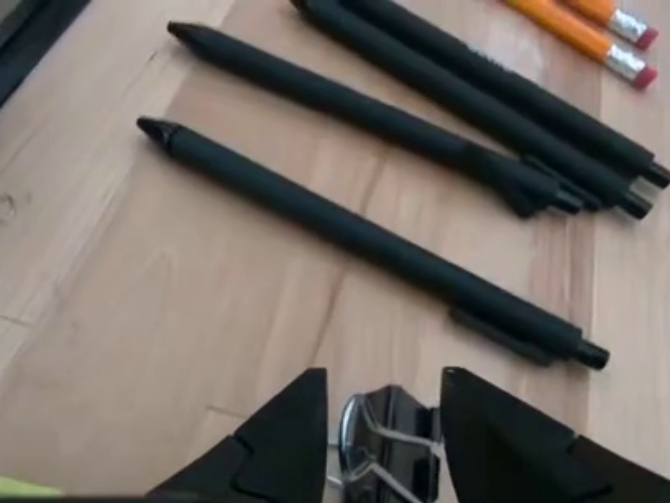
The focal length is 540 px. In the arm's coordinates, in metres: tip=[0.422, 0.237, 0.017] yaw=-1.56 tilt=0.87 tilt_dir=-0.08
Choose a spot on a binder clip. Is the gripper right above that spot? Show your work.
Binder clip: pixel (388, 446)
Going straight down, the gripper lands at: (368, 411)
Gap right in the image ≈ 0.004 m
Gap up in the image ≈ -0.008 m
Image right, in the arm's axes = (cos(yaw), sin(yaw)) = (cos(-1.56), sin(-1.56)) = (0.011, -1.000)
Image up, in the arm's axes = (-sin(yaw), cos(yaw)) = (1.000, 0.011)
Move = gap right · image right + gap up · image up = 0.004 · (0.011, -1.000) + (-0.008) · (1.000, 0.011) = (-0.008, -0.004) m
Target = tip + move = (0.422, 0.237) + (-0.008, -0.004) = (0.414, 0.233) m
Length of the move = √((-0.008)² + (-0.004)²) = 0.009 m
Lined up (within 0.02 m)? 0.009 < 0.02, so yes
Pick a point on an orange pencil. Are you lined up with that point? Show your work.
Orange pencil: pixel (633, 73)
Going straight down, the gripper lands at: (368, 411)
Gap right in the image ≈ 0.105 m
Gap up in the image ≈ 0.133 m
Image right, in the arm's axes = (cos(yaw), sin(yaw)) = (cos(-1.56), sin(-1.56)) = (0.011, -1.000)
Image up, in the arm's axes = (-sin(yaw), cos(yaw)) = (1.000, 0.011)
Move = gap right · image right + gap up · image up = 0.105 · (0.011, -1.000) + 0.133 · (1.000, 0.011) = (0.134, -0.104) m
Target = tip + move = (0.422, 0.237) + (0.134, -0.104) = (0.556, 0.133) m
Length of the move = √(0.134² + (-0.104)²) = 0.170 m
Lined up (within 0.02 m)? 0.170 ≥ 0.02, so no
